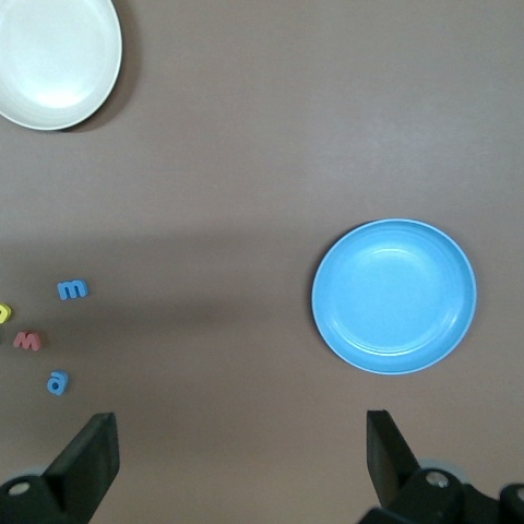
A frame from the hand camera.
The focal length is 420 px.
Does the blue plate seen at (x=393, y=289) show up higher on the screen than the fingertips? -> Yes.
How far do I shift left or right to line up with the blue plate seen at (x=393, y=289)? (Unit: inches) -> 6.7 inches to the right.
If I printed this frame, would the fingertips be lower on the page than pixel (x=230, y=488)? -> No.
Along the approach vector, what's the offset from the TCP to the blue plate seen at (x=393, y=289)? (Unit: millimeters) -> ~372 millimeters.
